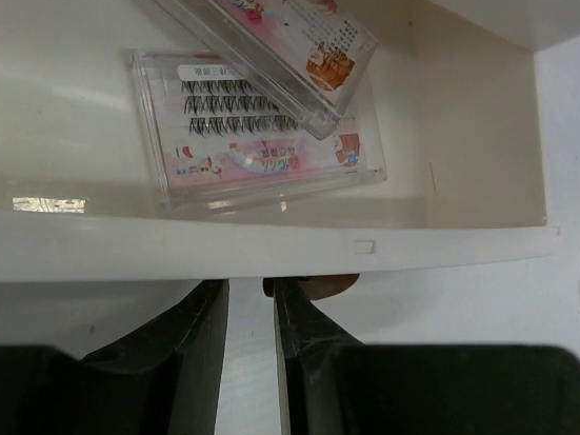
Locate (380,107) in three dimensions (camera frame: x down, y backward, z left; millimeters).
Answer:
(-63, -242, -51)

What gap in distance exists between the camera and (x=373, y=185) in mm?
238

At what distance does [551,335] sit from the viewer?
1.115 ft

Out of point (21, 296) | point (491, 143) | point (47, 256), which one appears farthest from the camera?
point (491, 143)

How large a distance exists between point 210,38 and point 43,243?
0.418 ft

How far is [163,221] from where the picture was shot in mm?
94

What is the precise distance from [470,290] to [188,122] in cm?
21.6

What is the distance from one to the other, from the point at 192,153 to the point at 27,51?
7.0cm

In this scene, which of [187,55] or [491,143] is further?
[491,143]

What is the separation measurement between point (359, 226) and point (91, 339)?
0.145 metres

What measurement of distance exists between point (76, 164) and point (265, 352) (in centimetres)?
11.4

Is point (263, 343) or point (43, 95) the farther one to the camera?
point (263, 343)

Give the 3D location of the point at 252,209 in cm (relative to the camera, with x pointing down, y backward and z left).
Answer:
(-0.4, -19.2, 1.8)

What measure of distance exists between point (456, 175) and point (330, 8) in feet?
0.383

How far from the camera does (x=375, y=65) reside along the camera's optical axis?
0.801 ft

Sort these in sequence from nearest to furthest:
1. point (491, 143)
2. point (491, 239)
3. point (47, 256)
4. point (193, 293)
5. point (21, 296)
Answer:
1. point (47, 256)
2. point (193, 293)
3. point (21, 296)
4. point (491, 239)
5. point (491, 143)

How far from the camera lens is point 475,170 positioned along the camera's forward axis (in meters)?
0.231

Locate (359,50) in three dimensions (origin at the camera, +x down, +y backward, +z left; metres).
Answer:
(-0.076, -0.192, -0.031)

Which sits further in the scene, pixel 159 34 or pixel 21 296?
pixel 159 34

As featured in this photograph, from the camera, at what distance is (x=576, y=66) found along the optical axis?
420mm

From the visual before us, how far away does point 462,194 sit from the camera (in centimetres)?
23.9

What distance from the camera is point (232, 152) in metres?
0.189

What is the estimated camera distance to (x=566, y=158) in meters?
0.389
